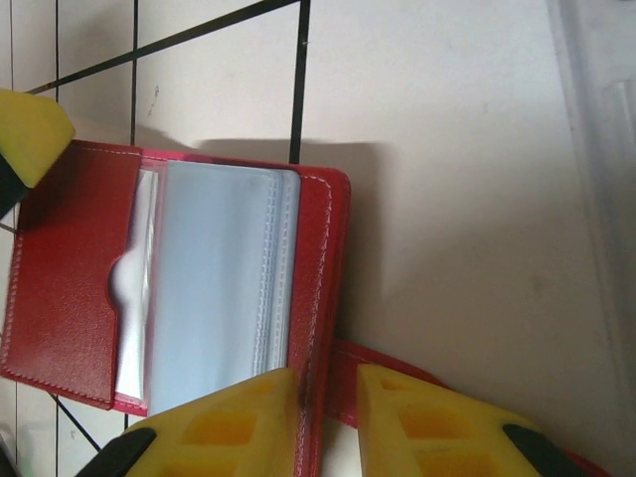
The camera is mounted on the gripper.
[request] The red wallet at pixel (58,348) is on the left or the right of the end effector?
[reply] Left, no doubt.
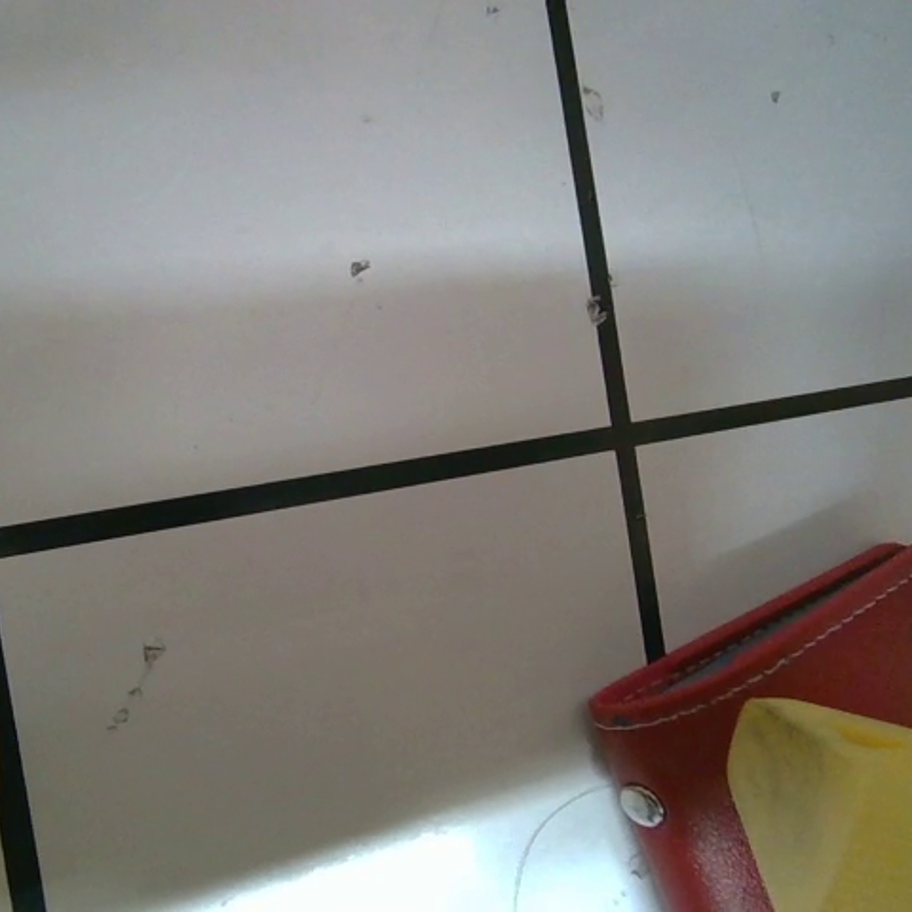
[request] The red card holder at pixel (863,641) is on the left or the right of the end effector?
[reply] Right, no doubt.
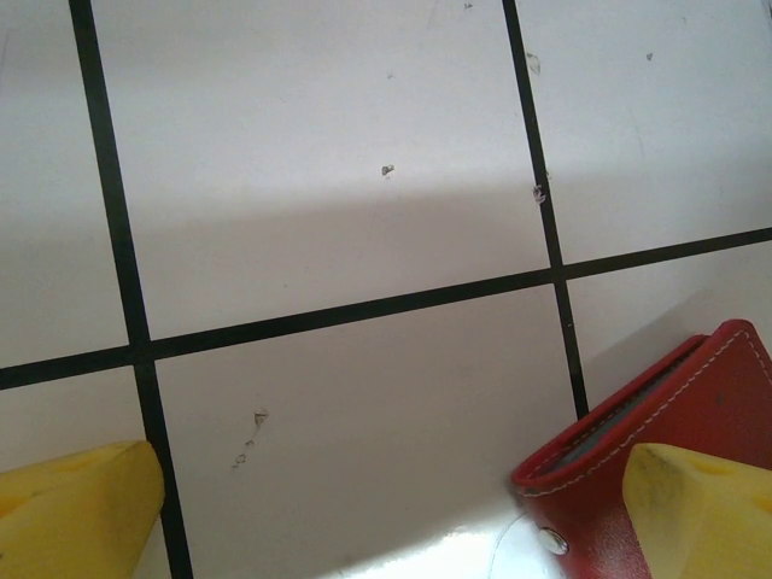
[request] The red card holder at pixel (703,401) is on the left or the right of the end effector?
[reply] Right, no doubt.
